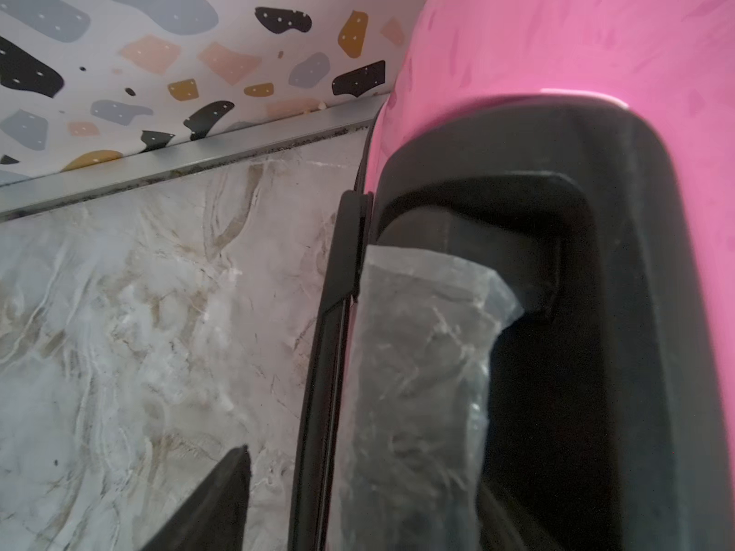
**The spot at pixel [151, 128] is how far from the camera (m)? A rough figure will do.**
~0.26 meters

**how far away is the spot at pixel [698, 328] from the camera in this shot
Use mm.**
~70 millimeters

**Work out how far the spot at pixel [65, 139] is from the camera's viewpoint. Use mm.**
~236 millimeters

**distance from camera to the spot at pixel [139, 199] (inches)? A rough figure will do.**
~10 inches

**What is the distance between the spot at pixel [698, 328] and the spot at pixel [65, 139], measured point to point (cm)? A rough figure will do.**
~37 centimeters

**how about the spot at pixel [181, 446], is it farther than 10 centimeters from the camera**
yes

